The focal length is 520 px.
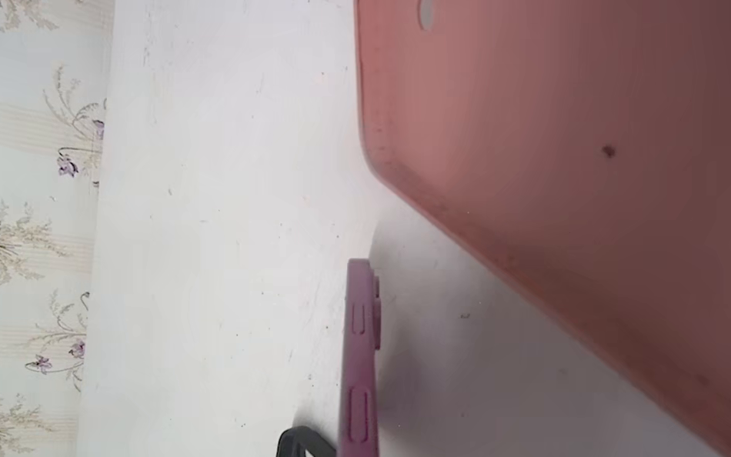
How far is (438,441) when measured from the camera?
0.180 m

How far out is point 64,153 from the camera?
545 mm

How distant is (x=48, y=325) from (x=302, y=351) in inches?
18.22

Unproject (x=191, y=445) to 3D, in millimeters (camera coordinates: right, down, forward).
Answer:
(-122, 142, 344)

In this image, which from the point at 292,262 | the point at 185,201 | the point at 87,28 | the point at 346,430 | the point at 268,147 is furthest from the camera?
the point at 87,28

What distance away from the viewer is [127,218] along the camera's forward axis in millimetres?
462

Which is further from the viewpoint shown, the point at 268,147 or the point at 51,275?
the point at 51,275

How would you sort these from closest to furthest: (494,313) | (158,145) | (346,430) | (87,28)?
(346,430) < (494,313) < (158,145) < (87,28)

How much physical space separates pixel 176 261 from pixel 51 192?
263mm

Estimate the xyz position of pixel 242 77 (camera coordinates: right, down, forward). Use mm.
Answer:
(-69, -78, 307)

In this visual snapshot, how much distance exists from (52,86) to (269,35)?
1.158 ft

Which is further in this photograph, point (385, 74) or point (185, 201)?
point (185, 201)

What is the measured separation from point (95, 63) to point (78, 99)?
38 millimetres

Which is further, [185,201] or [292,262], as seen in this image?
[185,201]

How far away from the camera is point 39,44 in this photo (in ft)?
1.688

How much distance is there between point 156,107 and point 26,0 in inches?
8.04

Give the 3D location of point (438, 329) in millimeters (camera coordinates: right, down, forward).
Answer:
(26, 35, 184)

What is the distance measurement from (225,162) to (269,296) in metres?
0.090

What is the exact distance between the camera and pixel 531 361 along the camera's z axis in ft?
0.511

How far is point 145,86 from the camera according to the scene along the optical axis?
0.433 metres

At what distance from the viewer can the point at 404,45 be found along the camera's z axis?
20.0cm

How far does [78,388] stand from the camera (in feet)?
1.981

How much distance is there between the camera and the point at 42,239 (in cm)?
55.3
